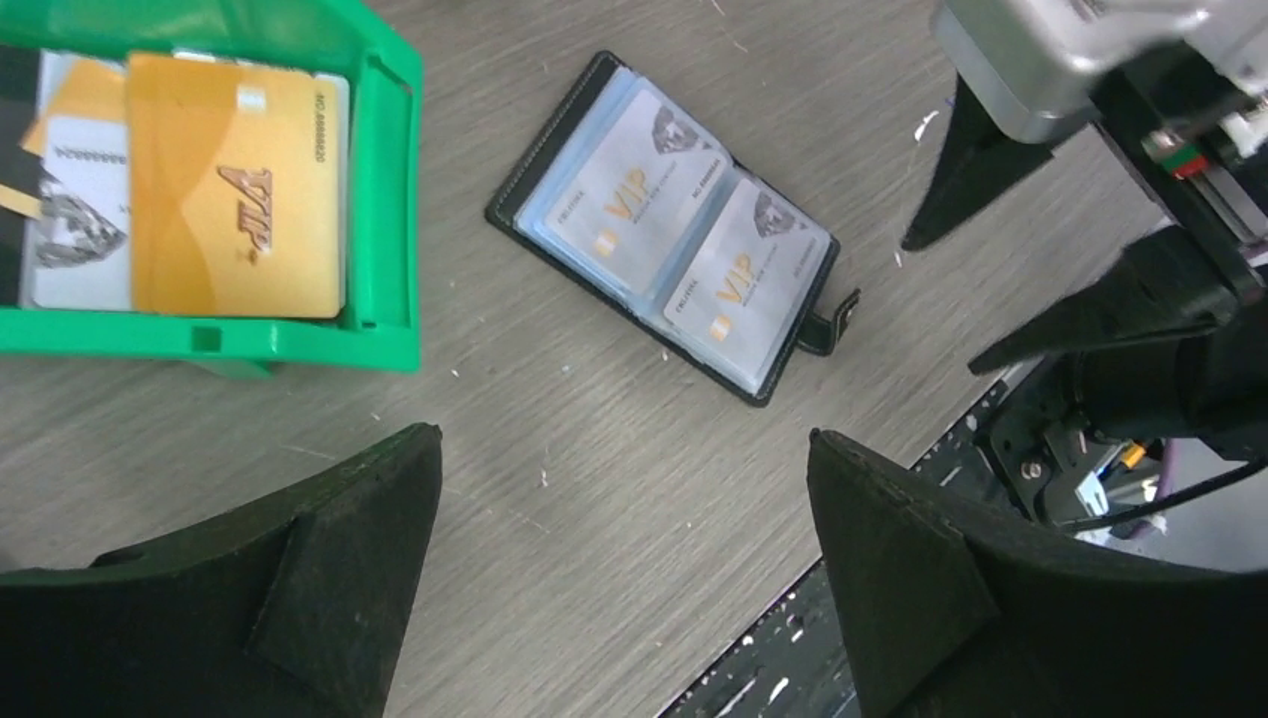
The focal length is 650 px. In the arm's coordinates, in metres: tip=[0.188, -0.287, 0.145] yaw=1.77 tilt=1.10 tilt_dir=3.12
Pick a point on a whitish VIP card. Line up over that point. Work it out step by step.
Whitish VIP card: at (627, 208)
Spot straight below the gripper: (500, 458)
Gap right in the image ≈ 0.049 m
Gap up in the image ≈ 0.111 m
Image right, in the arm's axes = (cos(yaw), sin(yaw)) = (cos(1.77), sin(1.77)) = (-0.198, 0.980)
Image up, in the arm's axes = (-sin(yaw), cos(yaw)) = (-0.980, -0.198)
Move = gap right × image right + gap up × image up = 0.049 × (-0.198, 0.980) + 0.111 × (-0.980, -0.198) = (-0.118, 0.026) m
Goal = tip + move = (0.188, -0.287) + (-0.118, 0.026) = (0.070, -0.261) m
Distance to move = √((-0.118)² + 0.026²) = 0.121 m
Lined up already (within 0.02 m)? 0.121 ≥ 0.02, so no
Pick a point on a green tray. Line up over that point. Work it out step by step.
Green tray: at (323, 36)
Spot straight below the gripper: (500, 458)
Gap right in the image ≈ -0.076 m
Gap up in the image ≈ 0.137 m
Image right, in the arm's axes = (cos(yaw), sin(yaw)) = (cos(1.77), sin(1.77)) = (-0.198, 0.980)
Image up, in the arm's axes = (-sin(yaw), cos(yaw)) = (-0.980, -0.198)
Move = gap right × image right + gap up × image up = -0.076 × (-0.198, 0.980) + 0.137 × (-0.980, -0.198) = (-0.119, -0.102) m
Goal = tip + move = (0.188, -0.287) + (-0.119, -0.102) = (0.069, -0.389) m
Distance to move = √((-0.119)² + (-0.102)²) = 0.157 m
Lined up already (within 0.02 m)? 0.157 ≥ 0.02, so no
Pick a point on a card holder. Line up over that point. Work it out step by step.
Card holder: at (812, 332)
Spot straight below the gripper: (500, 458)
Gap right in the image ≈ 0.155 m
Gap up in the image ≈ 0.066 m
Image right, in the arm's axes = (cos(yaw), sin(yaw)) = (cos(1.77), sin(1.77)) = (-0.198, 0.980)
Image up, in the arm's axes = (-sin(yaw), cos(yaw)) = (-0.980, -0.198)
Move = gap right × image right + gap up × image up = 0.155 × (-0.198, 0.980) + 0.066 × (-0.980, -0.198) = (-0.095, 0.139) m
Goal = tip + move = (0.188, -0.287) + (-0.095, 0.139) = (0.093, -0.148) m
Distance to move = √((-0.095)² + 0.139²) = 0.168 m
Lined up already (within 0.02 m)? 0.168 ≥ 0.02, so no
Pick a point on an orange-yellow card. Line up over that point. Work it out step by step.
Orange-yellow card: at (235, 130)
Spot straight below the gripper: (500, 458)
Gap right in the image ≈ -0.101 m
Gap up in the image ≈ 0.105 m
Image right, in the arm's axes = (cos(yaw), sin(yaw)) = (cos(1.77), sin(1.77)) = (-0.198, 0.980)
Image up, in the arm's axes = (-sin(yaw), cos(yaw)) = (-0.980, -0.198)
Move = gap right × image right + gap up × image up = -0.101 × (-0.198, 0.980) + 0.105 × (-0.980, -0.198) = (-0.083, -0.120) m
Goal = tip + move = (0.188, -0.287) + (-0.083, -0.120) = (0.105, -0.407) m
Distance to move = √((-0.083)² + (-0.120)²) = 0.146 m
Lined up already (within 0.02 m)? 0.146 ≥ 0.02, so no
